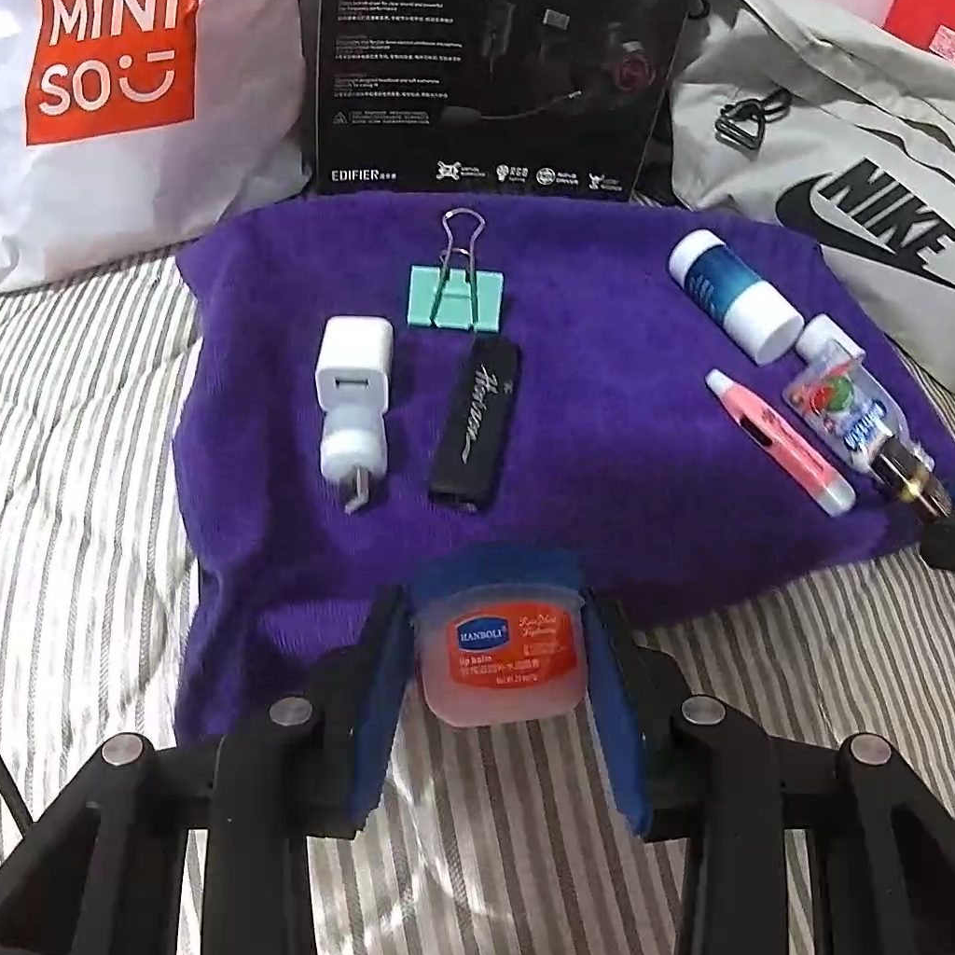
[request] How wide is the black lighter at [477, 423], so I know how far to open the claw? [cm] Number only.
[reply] 2.4
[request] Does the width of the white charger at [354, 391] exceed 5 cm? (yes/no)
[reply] No.
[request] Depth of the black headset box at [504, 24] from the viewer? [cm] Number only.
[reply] 24.9
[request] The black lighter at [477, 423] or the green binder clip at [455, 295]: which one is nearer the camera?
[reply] black lighter
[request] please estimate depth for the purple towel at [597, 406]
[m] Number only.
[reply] 0.241
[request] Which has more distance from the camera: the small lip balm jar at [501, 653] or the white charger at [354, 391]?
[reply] white charger
